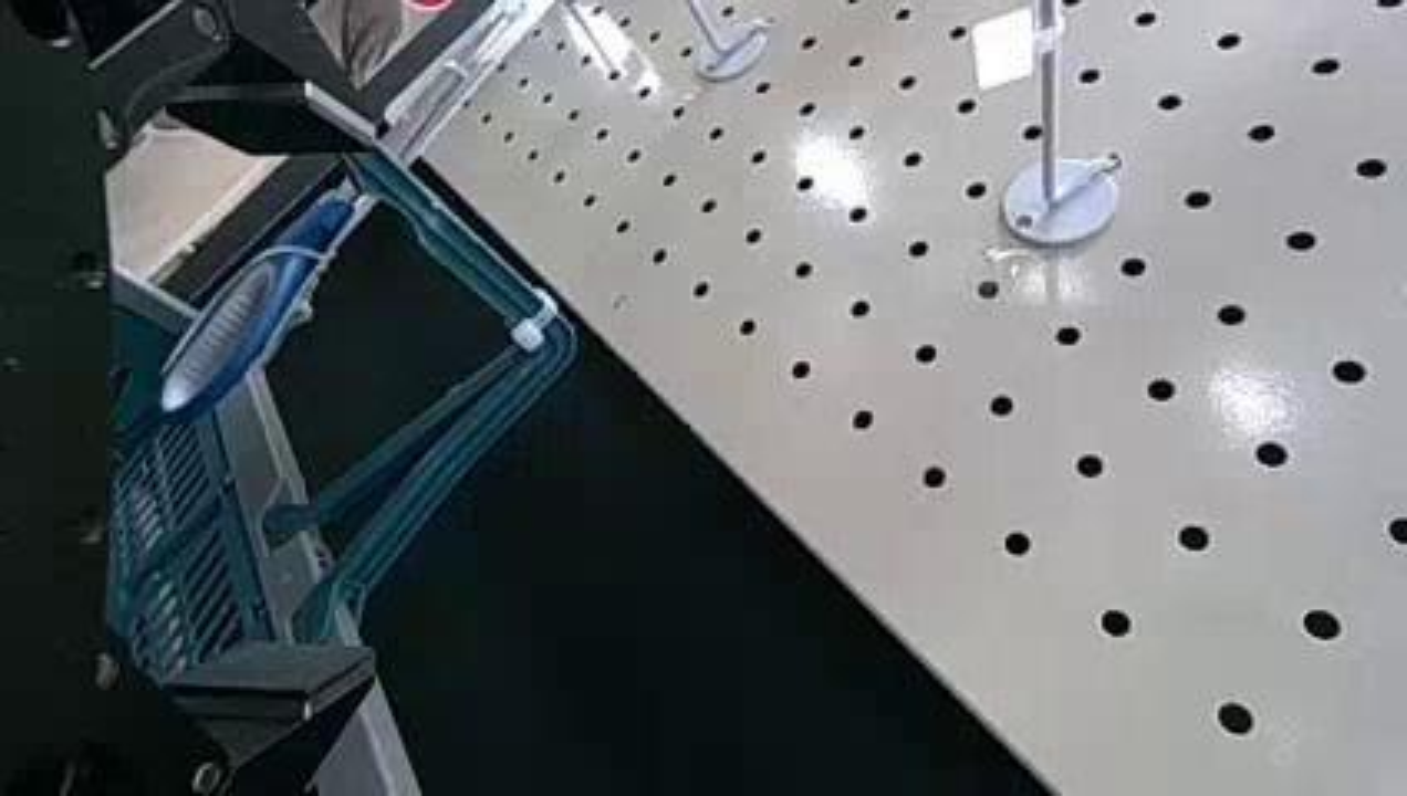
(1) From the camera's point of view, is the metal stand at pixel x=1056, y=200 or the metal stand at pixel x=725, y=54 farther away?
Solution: the metal stand at pixel x=725, y=54
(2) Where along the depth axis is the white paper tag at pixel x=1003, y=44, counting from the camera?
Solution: 17 cm
